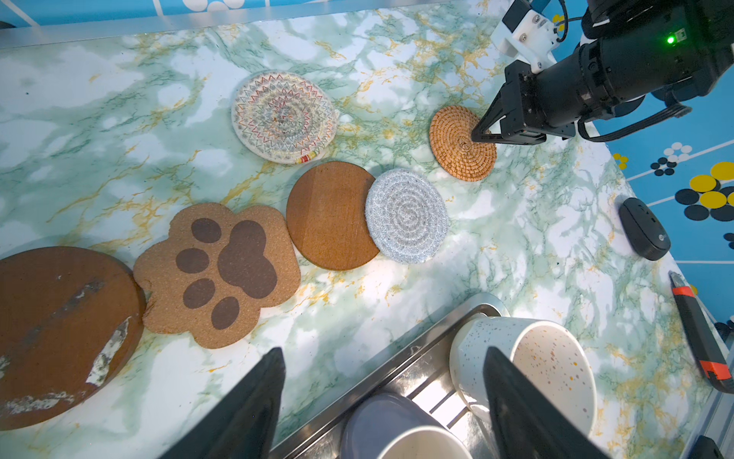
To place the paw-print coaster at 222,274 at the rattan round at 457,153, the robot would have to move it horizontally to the right in the image.
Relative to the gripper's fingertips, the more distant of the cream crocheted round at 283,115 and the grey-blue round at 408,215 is the cream crocheted round.
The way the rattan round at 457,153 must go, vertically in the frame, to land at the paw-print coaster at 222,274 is down.
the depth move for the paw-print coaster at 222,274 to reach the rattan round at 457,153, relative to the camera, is farther
